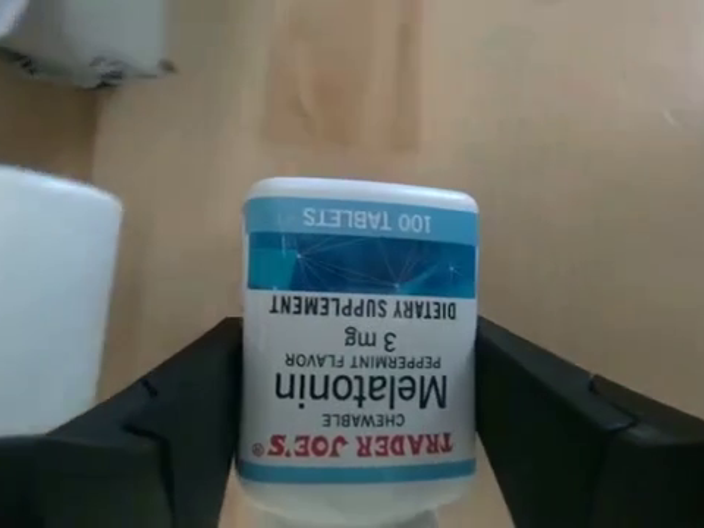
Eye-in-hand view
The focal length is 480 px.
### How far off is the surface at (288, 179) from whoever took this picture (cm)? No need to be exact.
9 centimeters

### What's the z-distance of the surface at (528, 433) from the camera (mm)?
80 millimeters

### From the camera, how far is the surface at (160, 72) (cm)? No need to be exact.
13 centimeters

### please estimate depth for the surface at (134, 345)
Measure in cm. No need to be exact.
13 centimeters

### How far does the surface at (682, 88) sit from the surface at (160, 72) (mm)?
157 millimeters

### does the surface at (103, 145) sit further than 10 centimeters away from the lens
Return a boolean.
true

